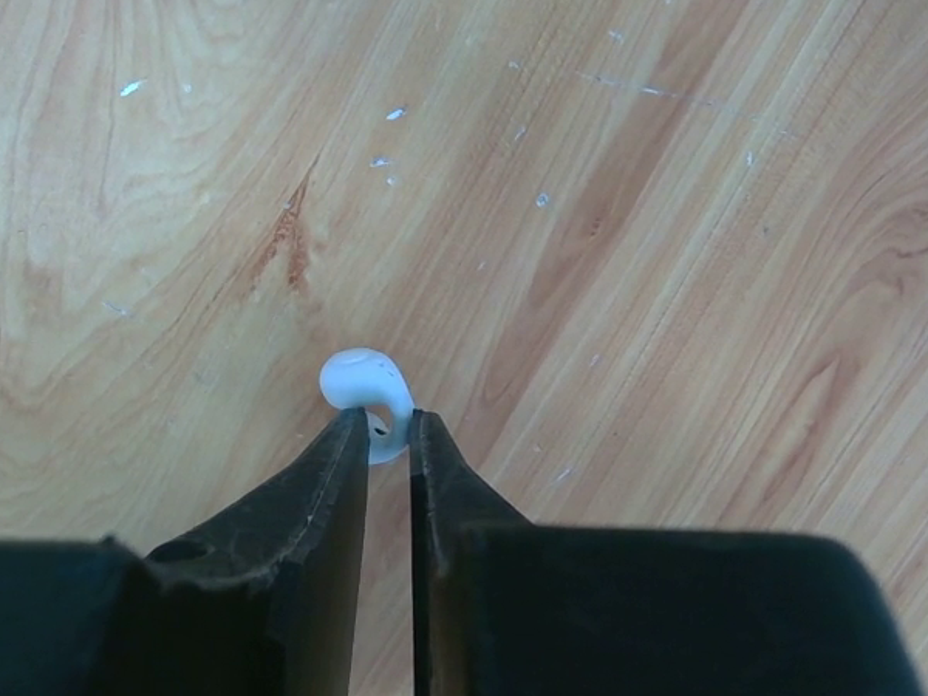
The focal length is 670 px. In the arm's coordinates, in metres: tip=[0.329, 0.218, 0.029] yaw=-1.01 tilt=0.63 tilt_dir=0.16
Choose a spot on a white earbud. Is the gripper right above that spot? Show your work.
White earbud: pixel (362, 379)
Going straight down, the gripper lands at: (374, 420)
Gap right in the picture: about -0.003 m
Gap up in the picture: about 0.010 m
Picture right, in the arm's axes = (cos(yaw), sin(yaw)) = (cos(-1.01), sin(-1.01)) = (0.532, -0.847)
Picture up, in the arm's axes = (-sin(yaw), cos(yaw)) = (0.847, 0.532)
Move = gap right * picture right + gap up * picture up = -0.003 * (0.532, -0.847) + 0.010 * (0.847, 0.532) = (0.007, 0.008) m
New position = tip + move = (0.329, 0.218) + (0.007, 0.008) = (0.336, 0.226) m
Length of the move = sqrt(0.007^2 + 0.008^2) = 0.011 m
Lined up (within 0.02 m)? 0.011 < 0.02, so yes
